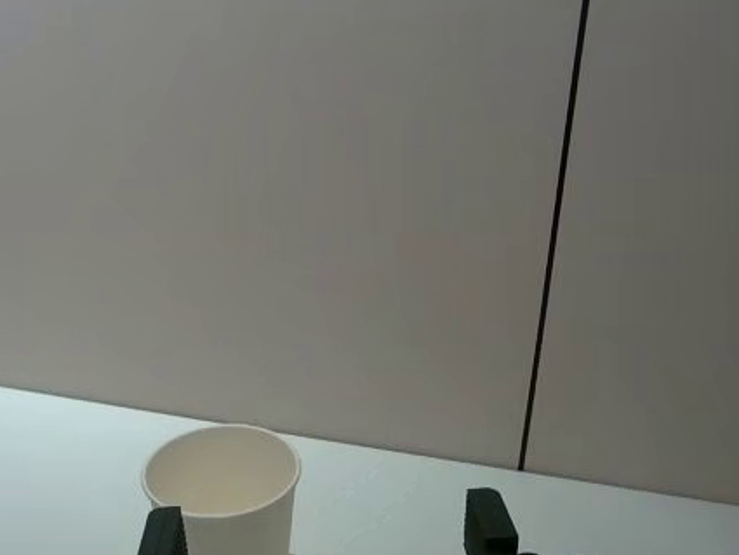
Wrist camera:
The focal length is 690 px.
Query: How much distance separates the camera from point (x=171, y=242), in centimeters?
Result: 56.2 centimeters.
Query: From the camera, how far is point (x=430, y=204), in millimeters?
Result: 501 millimeters.
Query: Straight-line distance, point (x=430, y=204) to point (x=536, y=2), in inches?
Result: 5.7 inches.
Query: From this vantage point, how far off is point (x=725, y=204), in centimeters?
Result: 45.6 centimeters.
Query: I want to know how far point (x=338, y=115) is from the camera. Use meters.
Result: 0.491 meters.
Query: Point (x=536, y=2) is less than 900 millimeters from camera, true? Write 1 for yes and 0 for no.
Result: 1
